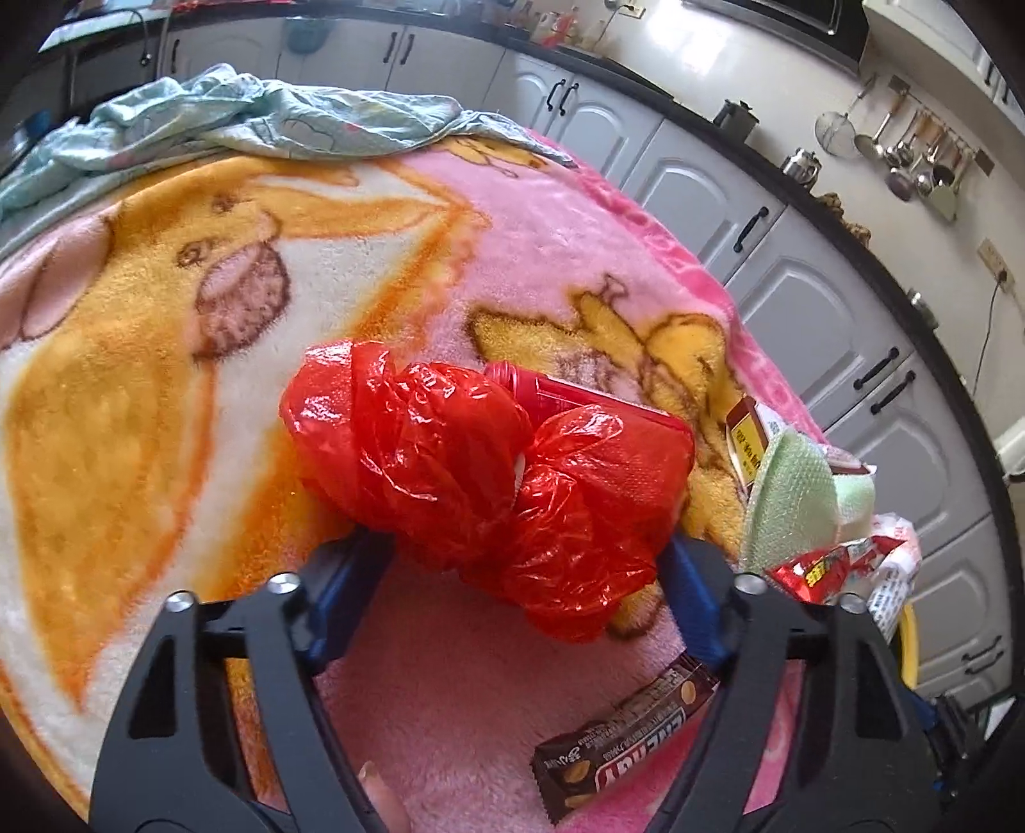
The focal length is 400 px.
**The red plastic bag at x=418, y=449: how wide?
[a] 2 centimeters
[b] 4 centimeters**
b

